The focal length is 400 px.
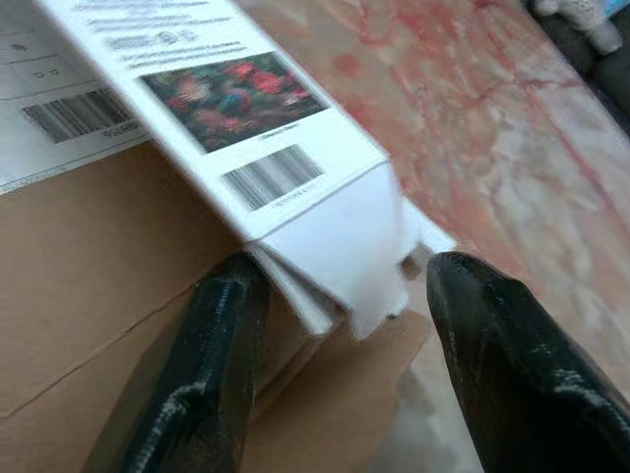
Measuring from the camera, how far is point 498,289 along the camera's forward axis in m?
0.07

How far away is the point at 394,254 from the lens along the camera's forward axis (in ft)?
0.39

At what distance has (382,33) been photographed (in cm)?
28.3

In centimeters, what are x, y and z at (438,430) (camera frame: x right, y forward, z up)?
(3.8, 12.6, -6.1)

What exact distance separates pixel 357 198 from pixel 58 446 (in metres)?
0.09

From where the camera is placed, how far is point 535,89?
358 millimetres

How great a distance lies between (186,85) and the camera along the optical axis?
0.10m

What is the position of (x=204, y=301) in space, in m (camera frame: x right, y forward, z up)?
(-0.022, 0.078, -0.013)

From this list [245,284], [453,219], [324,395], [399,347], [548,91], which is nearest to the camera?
[245,284]

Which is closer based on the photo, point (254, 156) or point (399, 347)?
point (254, 156)

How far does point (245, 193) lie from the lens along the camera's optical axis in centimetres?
8.9

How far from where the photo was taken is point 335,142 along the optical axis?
11.6 centimetres

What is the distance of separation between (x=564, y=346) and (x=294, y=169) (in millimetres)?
69

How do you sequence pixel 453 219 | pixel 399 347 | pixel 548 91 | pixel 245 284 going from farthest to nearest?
pixel 548 91 > pixel 453 219 > pixel 399 347 > pixel 245 284

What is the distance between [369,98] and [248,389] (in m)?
0.19

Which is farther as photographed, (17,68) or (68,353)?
(17,68)

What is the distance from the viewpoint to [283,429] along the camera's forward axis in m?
0.10

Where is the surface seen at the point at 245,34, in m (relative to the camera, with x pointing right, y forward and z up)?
(-0.023, 0.127, 0.063)

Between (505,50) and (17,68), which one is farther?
(505,50)

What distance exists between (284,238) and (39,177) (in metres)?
0.07

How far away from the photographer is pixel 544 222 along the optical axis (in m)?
0.23

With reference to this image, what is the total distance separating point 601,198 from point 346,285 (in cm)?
27.0

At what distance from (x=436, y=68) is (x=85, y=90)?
23.7 cm
